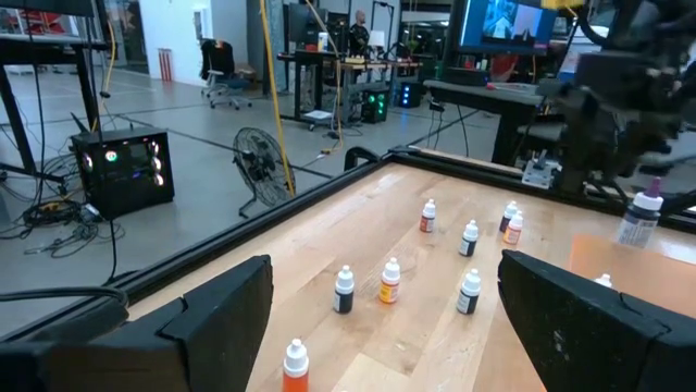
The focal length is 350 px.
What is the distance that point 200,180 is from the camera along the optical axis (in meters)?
2.539

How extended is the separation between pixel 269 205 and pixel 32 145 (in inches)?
78.93

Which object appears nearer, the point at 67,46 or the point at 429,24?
the point at 67,46

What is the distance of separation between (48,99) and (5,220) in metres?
2.617

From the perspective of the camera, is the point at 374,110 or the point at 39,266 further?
the point at 374,110

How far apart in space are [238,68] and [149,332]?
554.1 centimetres

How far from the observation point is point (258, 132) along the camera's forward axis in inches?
79.73

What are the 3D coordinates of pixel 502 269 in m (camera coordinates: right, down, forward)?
(0.045, 0.020, 0.103)

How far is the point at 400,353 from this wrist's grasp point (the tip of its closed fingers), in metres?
0.239

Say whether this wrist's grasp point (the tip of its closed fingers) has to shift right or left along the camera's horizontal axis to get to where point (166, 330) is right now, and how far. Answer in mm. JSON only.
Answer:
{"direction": "left", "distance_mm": 42}

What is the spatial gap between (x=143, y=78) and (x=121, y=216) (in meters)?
4.358

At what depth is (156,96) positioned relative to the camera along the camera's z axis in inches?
184.04

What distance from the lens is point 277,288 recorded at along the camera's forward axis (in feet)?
1.256

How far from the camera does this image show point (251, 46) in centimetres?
507.7

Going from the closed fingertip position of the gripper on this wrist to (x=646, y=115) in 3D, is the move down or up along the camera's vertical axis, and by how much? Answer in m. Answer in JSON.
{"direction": "up", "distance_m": 0.100}

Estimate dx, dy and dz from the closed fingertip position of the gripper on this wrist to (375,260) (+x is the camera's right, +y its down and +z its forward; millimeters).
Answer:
(21, 57, 334)

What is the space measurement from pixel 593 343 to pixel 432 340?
0.925 feet

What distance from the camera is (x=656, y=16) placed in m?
0.326

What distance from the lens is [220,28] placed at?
4804 mm

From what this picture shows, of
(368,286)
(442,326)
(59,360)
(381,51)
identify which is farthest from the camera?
(381,51)

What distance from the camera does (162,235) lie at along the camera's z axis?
72.52 inches

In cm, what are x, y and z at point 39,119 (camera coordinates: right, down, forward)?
(-270.1, -70.0, 302.2)

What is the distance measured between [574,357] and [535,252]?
0.471m

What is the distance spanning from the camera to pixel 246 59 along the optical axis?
16.949ft

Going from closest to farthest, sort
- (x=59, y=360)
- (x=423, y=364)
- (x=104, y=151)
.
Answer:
1. (x=59, y=360)
2. (x=423, y=364)
3. (x=104, y=151)

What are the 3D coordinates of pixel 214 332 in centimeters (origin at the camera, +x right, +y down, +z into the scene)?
(-2.7, 2.6, 6.9)

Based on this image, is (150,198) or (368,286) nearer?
(368,286)
